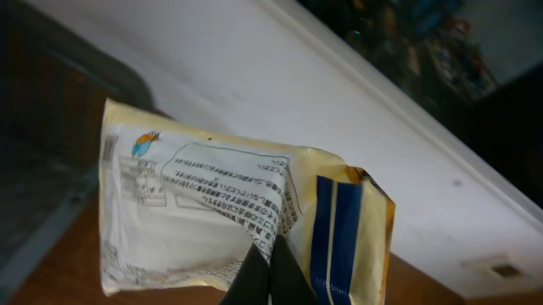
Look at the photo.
**How far into the scene is the point at column 103, row 20, counting from the camera (m)? Use a full sentence.**
Seen from the camera, the point at column 103, row 20 lies at a depth of 0.551 m.

**the depth at the point at column 265, row 52 (m)? Use a full sentence.**
The camera's distance to the point at column 265, row 52 comes out to 0.525 m.

**For this image, determine the depth of the point at column 177, row 77. Use m. Use a full sentence.**
In this image, the depth of the point at column 177, row 77 is roughly 0.608 m.

**What's the z-distance of the point at column 219, row 125 from the camera (m)? Use a full sentence.**
The scene depth at the point at column 219, row 125 is 0.683 m.

**What's the distance from my viewpoint to the point at column 82, row 255 (m)? Use a full sentence.**
The picture puts the point at column 82, row 255 at a depth of 0.450 m.

**Depth estimate for the point at column 19, row 144, please. Use m. Use a full sentence.**
The picture puts the point at column 19, row 144 at a depth of 0.447 m.

**does the point at column 187, row 96 exceed 1.4 m in distance from the camera
Answer yes or no.**
no

**How far does the point at column 19, row 144 sit from the point at column 103, row 20 (m)? Use a full sentence.**
distance from the point at column 103, row 20 to the point at column 19, row 144 is roughly 0.284 m

